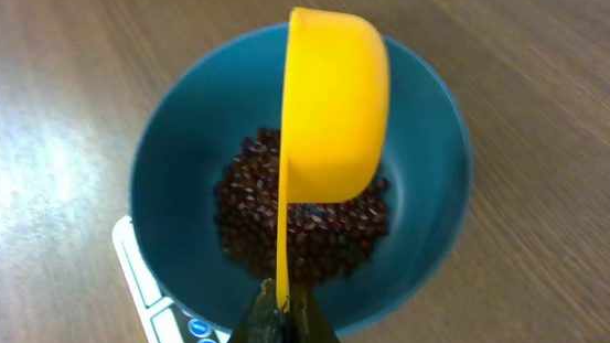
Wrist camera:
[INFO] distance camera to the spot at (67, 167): 32 centimetres
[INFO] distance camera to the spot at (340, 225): 22 centimetres
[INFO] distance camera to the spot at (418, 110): 20 centimetres
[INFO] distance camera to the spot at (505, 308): 23 centimetres
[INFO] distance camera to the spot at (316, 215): 22 centimetres
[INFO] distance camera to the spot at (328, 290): 21 centimetres
